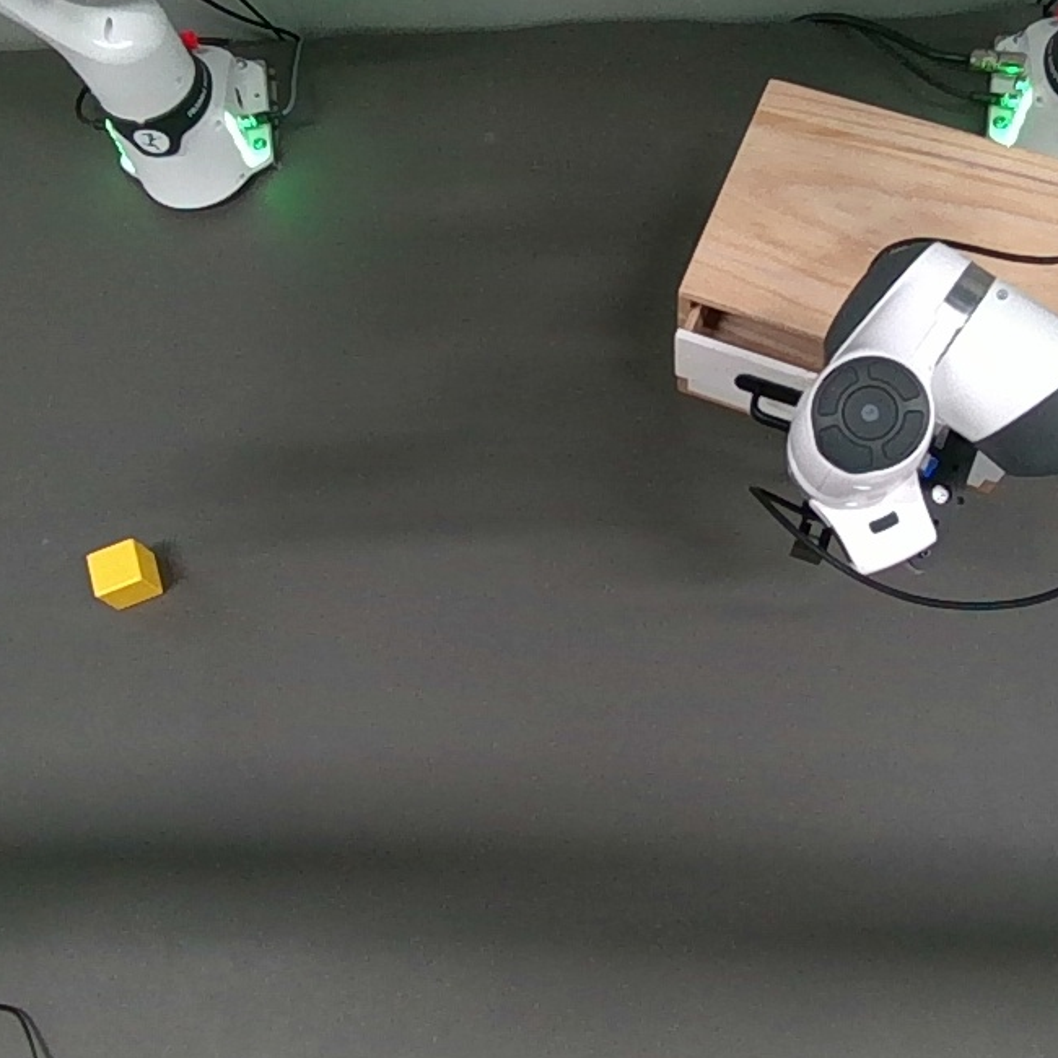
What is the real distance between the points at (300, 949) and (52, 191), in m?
0.934
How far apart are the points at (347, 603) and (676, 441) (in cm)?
38.3
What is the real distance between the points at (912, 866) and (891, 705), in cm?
14.8
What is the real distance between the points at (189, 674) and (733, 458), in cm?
59.8
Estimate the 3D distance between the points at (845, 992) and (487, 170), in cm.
95.5
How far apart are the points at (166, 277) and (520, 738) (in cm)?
68.2
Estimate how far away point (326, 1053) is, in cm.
94.4
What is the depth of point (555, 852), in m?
0.996
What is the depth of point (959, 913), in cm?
96.2
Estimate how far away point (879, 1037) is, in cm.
93.0
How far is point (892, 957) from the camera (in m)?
0.954
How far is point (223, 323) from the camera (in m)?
1.212
